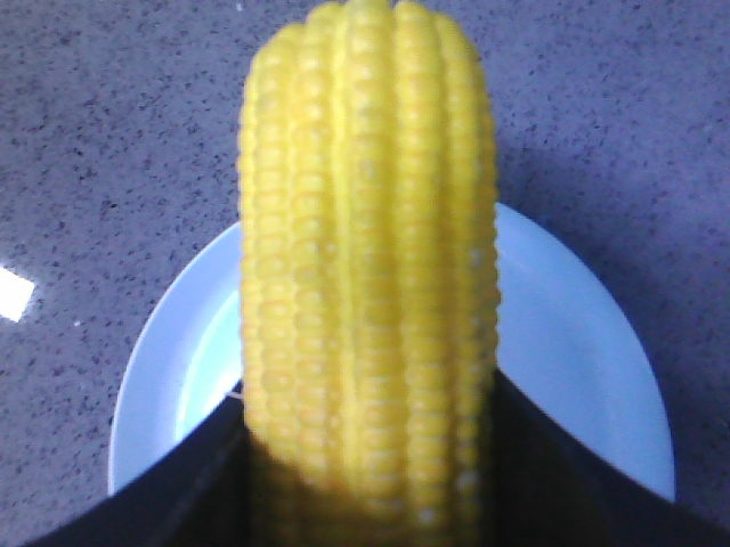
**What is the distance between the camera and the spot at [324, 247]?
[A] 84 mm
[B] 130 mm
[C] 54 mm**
A

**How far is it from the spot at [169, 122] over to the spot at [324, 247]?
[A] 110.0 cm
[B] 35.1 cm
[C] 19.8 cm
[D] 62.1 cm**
C

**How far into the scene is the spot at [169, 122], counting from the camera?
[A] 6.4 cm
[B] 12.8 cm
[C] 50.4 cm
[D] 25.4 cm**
D

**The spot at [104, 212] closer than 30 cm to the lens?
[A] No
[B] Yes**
B

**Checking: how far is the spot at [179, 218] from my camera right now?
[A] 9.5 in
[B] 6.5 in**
A

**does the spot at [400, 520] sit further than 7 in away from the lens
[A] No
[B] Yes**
A

